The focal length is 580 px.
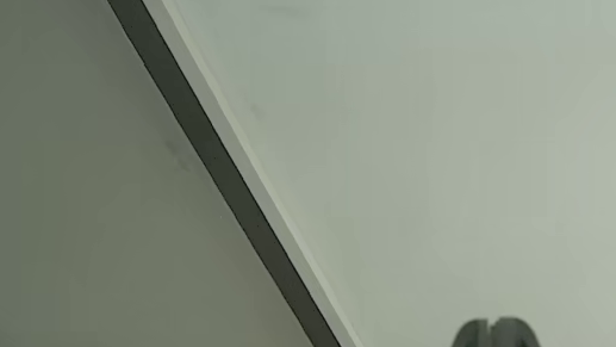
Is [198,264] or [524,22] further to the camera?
[198,264]

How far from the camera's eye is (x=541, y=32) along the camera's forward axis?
0.581 meters

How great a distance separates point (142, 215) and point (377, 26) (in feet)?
1.062

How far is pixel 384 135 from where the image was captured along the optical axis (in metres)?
0.694

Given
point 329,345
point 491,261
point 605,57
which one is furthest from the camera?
point 329,345

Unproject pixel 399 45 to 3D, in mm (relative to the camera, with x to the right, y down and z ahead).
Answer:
(99, -135, 649)

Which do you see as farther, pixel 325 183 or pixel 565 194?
pixel 325 183

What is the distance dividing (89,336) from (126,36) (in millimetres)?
354

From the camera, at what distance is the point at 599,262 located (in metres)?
0.635

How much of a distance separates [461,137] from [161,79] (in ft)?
1.179

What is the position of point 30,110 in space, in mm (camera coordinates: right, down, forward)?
(-247, -53, 645)

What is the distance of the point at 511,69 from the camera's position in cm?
60.6

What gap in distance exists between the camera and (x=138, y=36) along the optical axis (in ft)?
2.529

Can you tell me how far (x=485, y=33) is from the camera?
60.7 centimetres

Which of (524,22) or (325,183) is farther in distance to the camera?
(325,183)

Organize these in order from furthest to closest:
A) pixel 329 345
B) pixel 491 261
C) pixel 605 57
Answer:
pixel 329 345, pixel 491 261, pixel 605 57

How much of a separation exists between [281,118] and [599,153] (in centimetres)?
36.9

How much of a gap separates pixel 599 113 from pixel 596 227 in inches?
5.24

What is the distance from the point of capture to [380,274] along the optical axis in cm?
76.6

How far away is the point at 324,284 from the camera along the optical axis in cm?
80.7

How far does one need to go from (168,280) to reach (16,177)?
176 millimetres

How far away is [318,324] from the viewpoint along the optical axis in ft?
2.737

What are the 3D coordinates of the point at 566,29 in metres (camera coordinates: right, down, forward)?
(0.254, -0.149, 0.570)
